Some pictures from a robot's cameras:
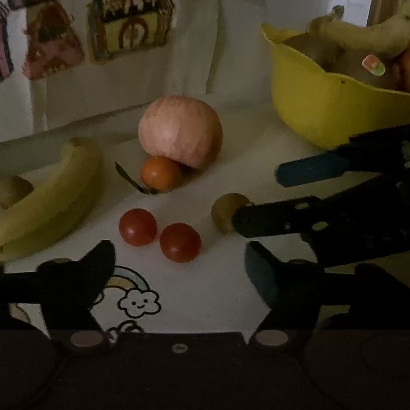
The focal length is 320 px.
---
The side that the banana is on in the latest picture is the left.
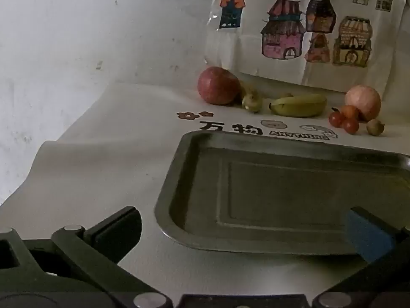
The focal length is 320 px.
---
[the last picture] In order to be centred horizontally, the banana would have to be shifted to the left.
